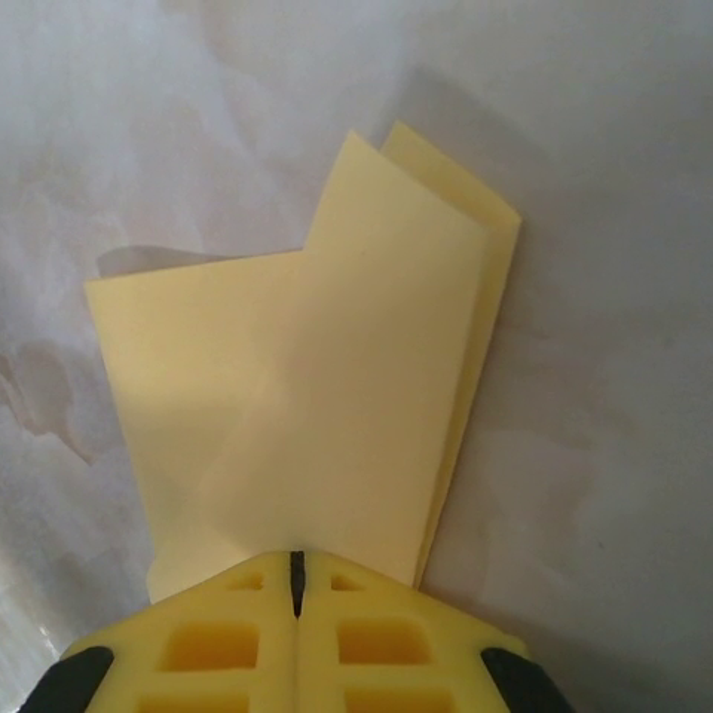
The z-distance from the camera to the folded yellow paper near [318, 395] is 7.9 cm.
